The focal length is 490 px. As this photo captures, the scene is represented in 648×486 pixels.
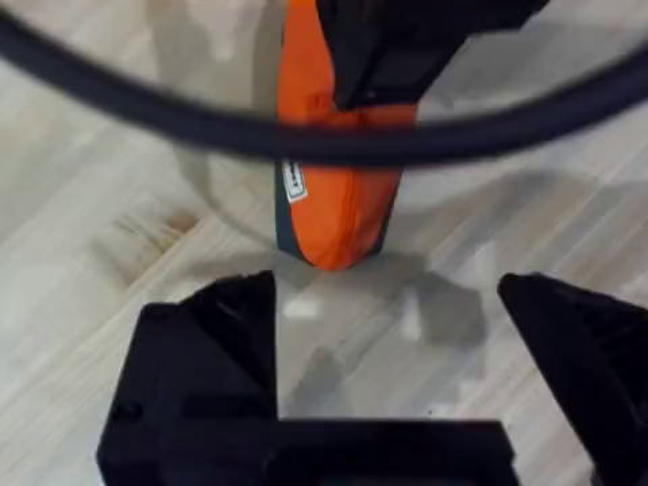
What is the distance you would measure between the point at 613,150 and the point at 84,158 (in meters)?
0.403

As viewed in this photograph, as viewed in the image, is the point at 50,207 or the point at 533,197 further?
the point at 533,197

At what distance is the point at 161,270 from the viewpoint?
0.356 meters

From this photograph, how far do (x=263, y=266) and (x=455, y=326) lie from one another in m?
0.146

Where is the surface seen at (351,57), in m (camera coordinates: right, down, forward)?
(0.011, -0.078, 0.209)

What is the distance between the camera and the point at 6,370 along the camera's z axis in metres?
0.336

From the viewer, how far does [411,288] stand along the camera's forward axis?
0.369m

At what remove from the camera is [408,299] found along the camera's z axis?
36.8 cm

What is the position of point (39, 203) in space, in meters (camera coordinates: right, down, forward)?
(-0.215, -0.030, 0.355)

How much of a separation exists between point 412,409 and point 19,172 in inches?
13.48

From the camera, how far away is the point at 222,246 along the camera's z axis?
1.186 feet

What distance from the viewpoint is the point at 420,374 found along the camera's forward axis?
1.186 feet

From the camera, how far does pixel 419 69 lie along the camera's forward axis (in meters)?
0.209

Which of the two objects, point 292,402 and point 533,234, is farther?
point 533,234

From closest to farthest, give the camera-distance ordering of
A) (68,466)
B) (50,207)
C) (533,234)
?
(68,466) < (50,207) < (533,234)

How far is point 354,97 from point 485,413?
0.254m

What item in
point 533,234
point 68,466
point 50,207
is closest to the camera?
point 68,466

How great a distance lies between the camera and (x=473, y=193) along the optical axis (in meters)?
0.383

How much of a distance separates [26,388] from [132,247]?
0.413 ft

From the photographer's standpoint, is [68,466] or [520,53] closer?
[68,466]

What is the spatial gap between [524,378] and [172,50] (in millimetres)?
362

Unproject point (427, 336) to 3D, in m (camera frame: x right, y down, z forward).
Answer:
(0.074, 0.068, 0.366)

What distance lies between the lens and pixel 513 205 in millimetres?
384
